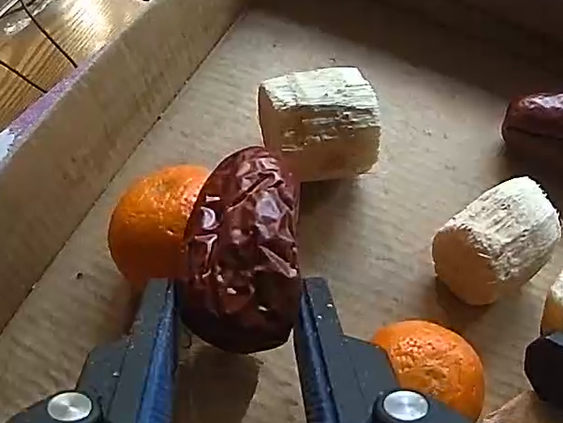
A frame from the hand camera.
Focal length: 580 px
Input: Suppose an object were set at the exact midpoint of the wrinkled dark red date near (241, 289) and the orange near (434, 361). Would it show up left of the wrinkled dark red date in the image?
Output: no
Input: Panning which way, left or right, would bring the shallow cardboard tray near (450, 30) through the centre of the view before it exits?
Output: right
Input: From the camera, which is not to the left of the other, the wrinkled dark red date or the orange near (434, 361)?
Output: the orange
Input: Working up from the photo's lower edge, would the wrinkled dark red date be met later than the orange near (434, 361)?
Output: yes
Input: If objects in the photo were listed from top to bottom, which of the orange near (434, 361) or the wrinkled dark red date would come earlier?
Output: the wrinkled dark red date
